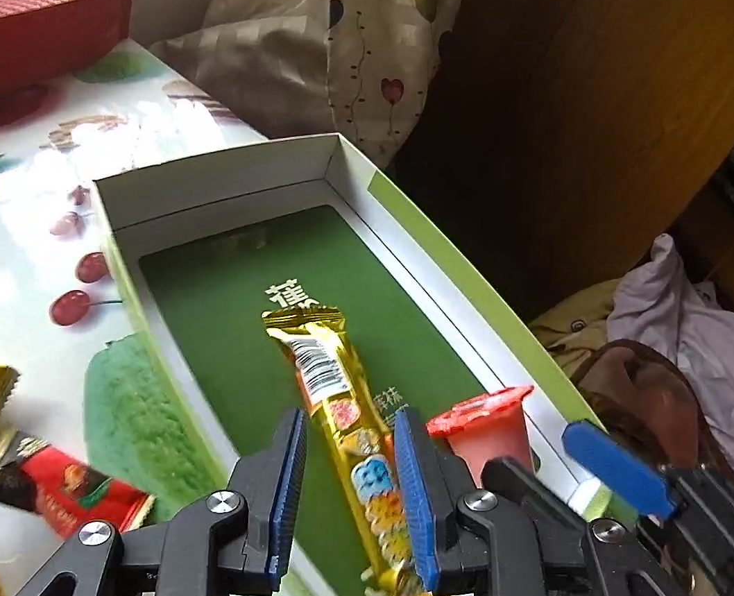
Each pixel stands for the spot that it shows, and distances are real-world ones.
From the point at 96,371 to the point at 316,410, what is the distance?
0.303 feet

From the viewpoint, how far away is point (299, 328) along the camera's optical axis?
0.17m

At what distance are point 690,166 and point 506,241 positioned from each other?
0.45 meters

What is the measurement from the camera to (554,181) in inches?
31.01

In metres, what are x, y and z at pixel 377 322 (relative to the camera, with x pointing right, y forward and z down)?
(0.005, 0.210, 0.012)

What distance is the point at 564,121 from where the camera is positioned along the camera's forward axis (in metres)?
0.71

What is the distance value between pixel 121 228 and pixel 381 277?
0.14 metres

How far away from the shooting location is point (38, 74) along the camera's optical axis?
25.0cm

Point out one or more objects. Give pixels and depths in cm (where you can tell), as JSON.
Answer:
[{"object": "shallow cardboard box", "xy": [225, 180], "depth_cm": 21.3}, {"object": "red lidded basket", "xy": [27, 27]}]

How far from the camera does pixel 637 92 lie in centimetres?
59.8

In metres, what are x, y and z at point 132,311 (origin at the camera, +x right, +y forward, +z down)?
(-0.091, 0.147, 0.005)

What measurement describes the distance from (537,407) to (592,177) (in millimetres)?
710

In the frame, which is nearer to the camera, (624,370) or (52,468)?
(52,468)

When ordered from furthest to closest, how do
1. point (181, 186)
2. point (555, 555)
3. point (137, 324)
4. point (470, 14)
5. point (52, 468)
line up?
point (470, 14) > point (181, 186) > point (137, 324) > point (52, 468) > point (555, 555)

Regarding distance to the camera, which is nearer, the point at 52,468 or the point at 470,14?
the point at 52,468

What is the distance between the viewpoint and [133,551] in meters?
0.06

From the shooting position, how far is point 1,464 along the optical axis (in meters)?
0.09

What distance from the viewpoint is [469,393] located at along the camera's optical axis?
20.2 cm
